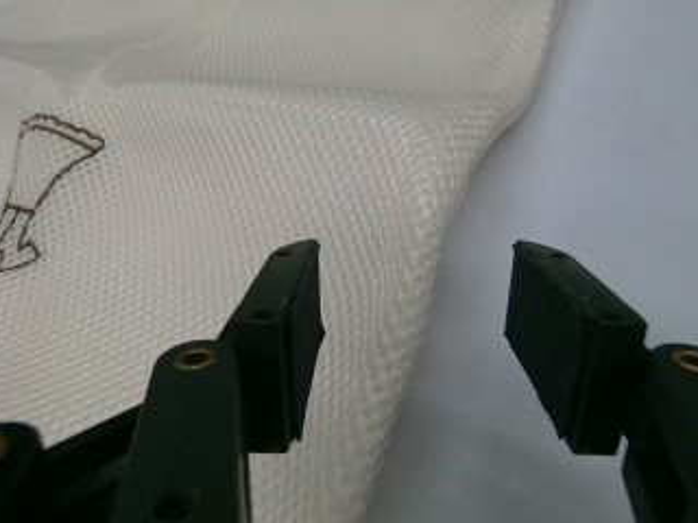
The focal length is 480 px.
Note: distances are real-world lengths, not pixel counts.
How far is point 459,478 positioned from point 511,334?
5.3cm

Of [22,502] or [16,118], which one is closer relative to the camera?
[22,502]

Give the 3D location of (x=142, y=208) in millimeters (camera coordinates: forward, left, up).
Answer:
(202, 86, 22)

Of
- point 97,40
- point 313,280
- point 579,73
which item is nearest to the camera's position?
point 313,280

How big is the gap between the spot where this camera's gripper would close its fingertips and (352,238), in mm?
38

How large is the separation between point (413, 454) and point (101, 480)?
94mm

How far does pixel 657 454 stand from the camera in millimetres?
63

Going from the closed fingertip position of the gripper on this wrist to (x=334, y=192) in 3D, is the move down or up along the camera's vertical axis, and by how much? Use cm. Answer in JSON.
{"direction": "up", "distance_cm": 2.9}

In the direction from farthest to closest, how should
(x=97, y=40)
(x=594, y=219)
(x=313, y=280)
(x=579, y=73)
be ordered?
(x=97, y=40), (x=579, y=73), (x=594, y=219), (x=313, y=280)

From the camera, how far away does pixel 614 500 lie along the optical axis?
0.122 m

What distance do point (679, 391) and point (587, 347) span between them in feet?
0.045

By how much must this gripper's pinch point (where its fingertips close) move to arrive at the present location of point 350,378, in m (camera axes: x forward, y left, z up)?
(0.029, 0.014, -0.028)

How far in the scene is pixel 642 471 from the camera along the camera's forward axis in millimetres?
66

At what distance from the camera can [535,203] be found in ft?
0.579

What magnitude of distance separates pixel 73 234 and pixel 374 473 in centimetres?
15.8

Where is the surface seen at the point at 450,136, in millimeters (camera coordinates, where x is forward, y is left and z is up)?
(145, -31, 39)

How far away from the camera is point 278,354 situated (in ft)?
0.240

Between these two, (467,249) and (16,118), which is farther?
(16,118)

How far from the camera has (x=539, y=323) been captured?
0.288ft

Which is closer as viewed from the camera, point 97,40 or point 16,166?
point 16,166

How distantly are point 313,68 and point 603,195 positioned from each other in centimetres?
15.2

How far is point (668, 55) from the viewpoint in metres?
0.207

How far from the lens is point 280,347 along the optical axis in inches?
2.87

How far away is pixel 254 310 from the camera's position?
0.250ft

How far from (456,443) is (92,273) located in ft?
0.497

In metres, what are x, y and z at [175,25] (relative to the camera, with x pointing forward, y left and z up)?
(0.286, 0.103, 0.141)

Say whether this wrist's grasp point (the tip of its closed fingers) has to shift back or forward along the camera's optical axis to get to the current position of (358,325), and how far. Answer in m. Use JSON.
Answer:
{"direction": "forward", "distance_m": 0.025}
